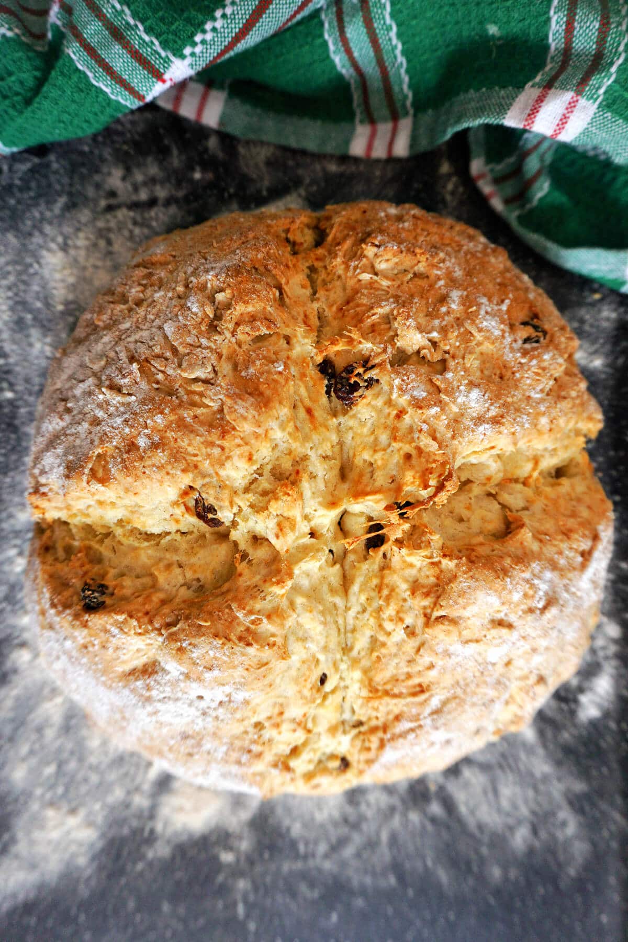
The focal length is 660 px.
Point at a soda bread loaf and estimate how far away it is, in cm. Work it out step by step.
Location: (317, 498)
Edge pixels: (171, 767), (463, 225)
Apparent size = √((463 − 171)² + (767 − 225)²) = 616 px
True size ≈ 20.0 cm
Depth = focal length × true size / apparent size = 660 × 20.0 / 616 = 21.4 cm
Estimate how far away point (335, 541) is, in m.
0.218
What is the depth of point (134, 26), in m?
0.219
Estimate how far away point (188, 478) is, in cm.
20.1
